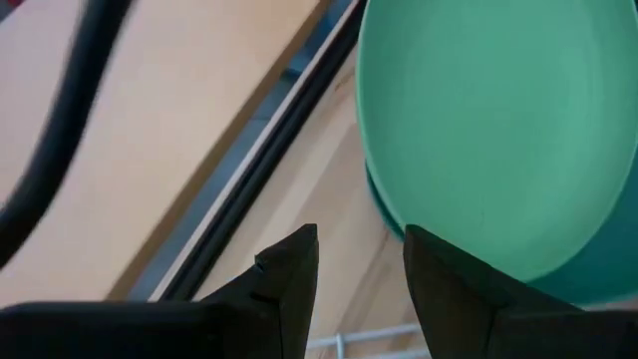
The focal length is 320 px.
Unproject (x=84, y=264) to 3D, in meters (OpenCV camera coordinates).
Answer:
(-0.278, 0.096, 0.374)

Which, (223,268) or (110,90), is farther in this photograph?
(110,90)

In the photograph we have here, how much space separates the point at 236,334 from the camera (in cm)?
3.9

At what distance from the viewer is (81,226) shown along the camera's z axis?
400 mm

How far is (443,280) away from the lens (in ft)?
0.24

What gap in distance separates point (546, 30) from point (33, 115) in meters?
0.71

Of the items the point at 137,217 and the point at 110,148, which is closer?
the point at 137,217

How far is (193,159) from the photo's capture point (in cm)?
40.3

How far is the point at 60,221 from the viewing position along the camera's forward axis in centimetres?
41.2

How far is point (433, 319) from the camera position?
0.08m

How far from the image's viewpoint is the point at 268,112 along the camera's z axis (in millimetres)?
405

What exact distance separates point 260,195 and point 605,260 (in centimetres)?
29.8

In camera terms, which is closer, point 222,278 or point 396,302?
point 396,302

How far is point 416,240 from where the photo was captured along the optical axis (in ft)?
0.30

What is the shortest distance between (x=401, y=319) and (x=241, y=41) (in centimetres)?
43.3

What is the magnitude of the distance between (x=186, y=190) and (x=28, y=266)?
0.22 metres

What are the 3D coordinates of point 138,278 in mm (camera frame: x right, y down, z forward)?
(-210, 110, 366)
